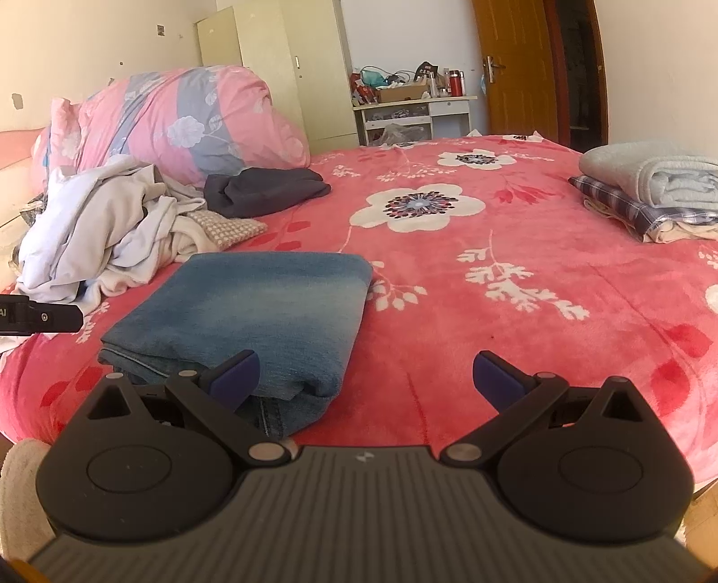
> When you look at this picture and think about how far things are from the camera, which would you say is nearer, the spot at (606, 411) or the spot at (624, 265)?
the spot at (606, 411)
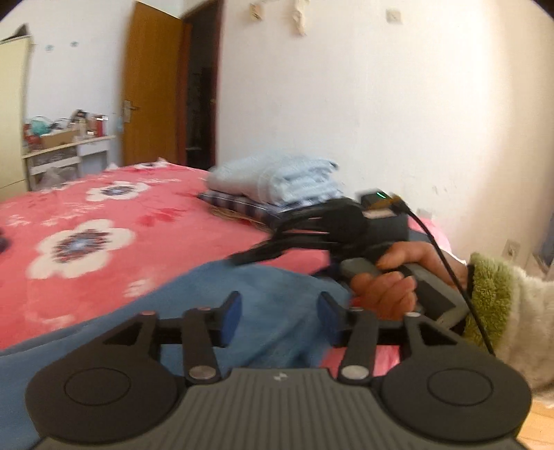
> When you look at this picture and think about how far things are from the camera, which would you say is nearer, the spot at (108, 59) or the spot at (395, 104)?
the spot at (395, 104)
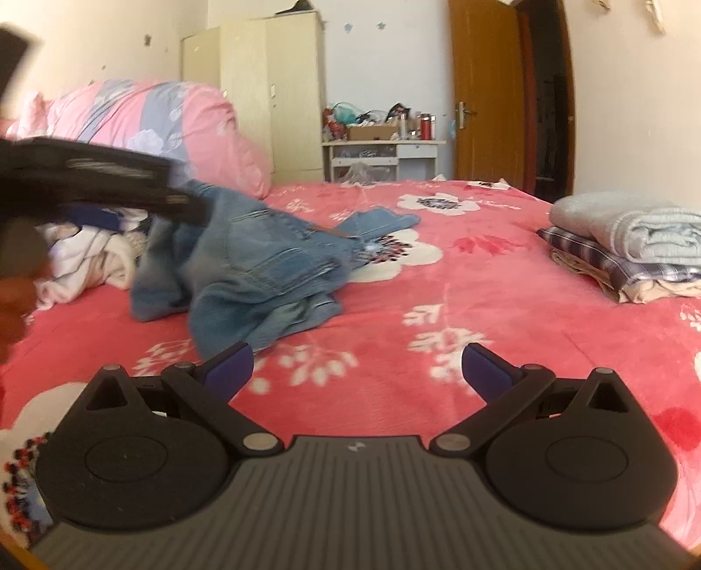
> When you look at this picture and think about how far things are from the camera, which would you say is nearer, the spot at (541, 117) or the spot at (504, 413)?
the spot at (504, 413)
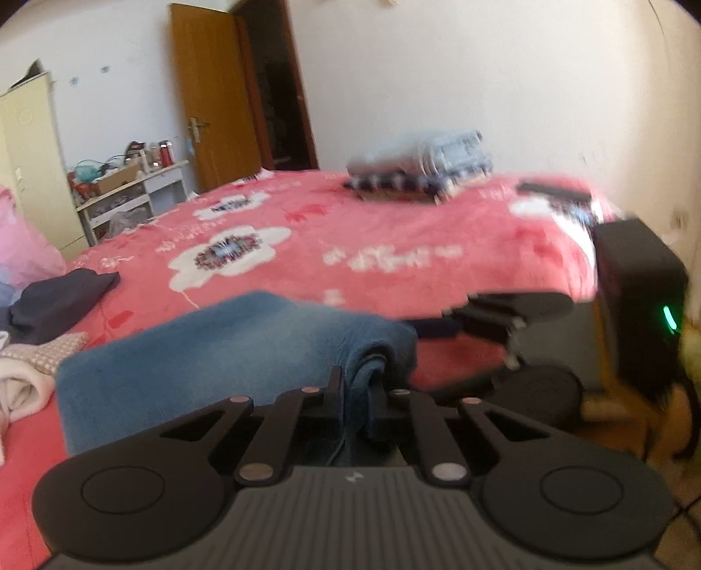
> When you look at this picture and think about how far things are from the camera, which would you say is nearer, the spot at (567, 245) or the spot at (549, 406)?
the spot at (549, 406)
